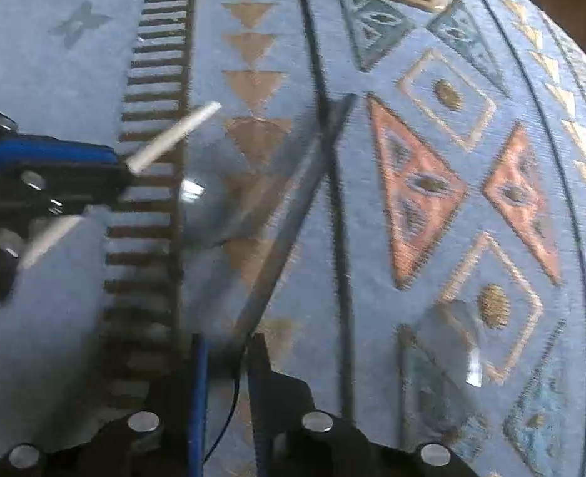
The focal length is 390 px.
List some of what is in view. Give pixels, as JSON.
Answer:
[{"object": "clear plastic spoon", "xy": [212, 206]}]

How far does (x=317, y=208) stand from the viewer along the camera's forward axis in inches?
6.14

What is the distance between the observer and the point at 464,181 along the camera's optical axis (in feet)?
0.557

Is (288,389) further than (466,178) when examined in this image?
No

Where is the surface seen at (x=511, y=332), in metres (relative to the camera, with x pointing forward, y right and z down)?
(0.150, 0.100, 0.040)

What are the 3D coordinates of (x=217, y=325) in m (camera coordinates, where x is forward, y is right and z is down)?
(0.137, -0.027, 0.032)

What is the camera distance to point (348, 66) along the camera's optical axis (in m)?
0.184

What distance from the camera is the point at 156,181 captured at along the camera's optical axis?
0.152 m

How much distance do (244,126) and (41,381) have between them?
13.8 cm

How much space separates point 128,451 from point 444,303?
0.428 ft

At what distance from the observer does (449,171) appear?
17.0cm

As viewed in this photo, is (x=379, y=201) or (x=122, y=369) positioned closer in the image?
(x=122, y=369)

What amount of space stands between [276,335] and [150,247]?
6.0 centimetres

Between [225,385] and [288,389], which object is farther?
[225,385]

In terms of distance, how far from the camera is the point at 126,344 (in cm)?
13.1

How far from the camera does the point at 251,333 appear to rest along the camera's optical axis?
0.138 metres

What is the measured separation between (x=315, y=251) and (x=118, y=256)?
7.8cm

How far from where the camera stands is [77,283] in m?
0.135
